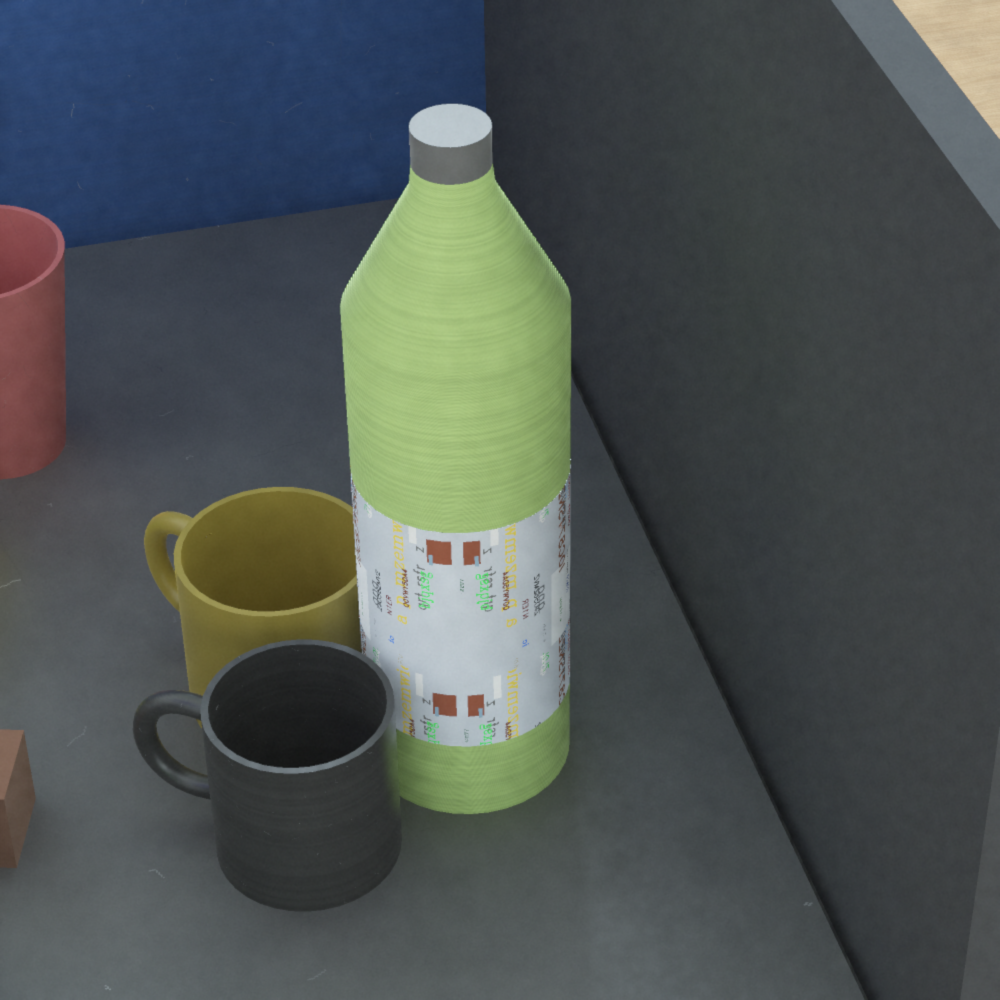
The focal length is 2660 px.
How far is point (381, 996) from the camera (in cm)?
105.1
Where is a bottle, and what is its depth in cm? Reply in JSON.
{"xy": [463, 476], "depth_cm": 101.2}
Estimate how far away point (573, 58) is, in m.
1.275
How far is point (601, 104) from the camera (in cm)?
123.7
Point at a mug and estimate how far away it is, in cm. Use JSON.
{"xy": [292, 812], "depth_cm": 105.0}
